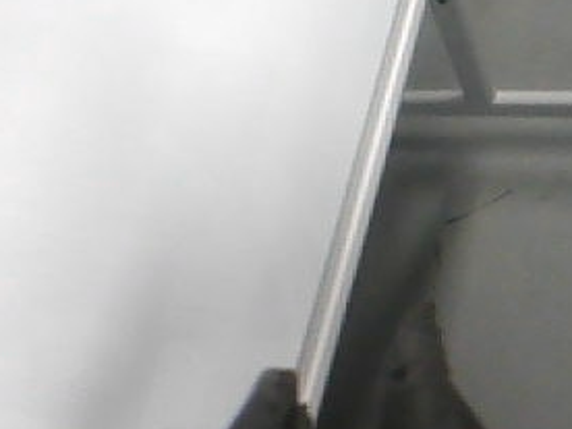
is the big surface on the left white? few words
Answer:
Yes, it's white.
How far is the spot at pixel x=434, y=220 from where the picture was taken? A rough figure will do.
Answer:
Roughly 4 feet.
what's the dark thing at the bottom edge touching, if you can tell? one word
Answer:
Board
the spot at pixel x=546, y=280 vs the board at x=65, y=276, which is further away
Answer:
The spot at pixel x=546, y=280.
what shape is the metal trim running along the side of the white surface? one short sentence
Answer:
It's a long, straight, narrow strip.
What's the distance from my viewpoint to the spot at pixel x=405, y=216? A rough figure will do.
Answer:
Roughly 5 feet.
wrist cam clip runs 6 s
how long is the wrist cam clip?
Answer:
6 s
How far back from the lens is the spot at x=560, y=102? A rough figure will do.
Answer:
Roughly 4 feet.
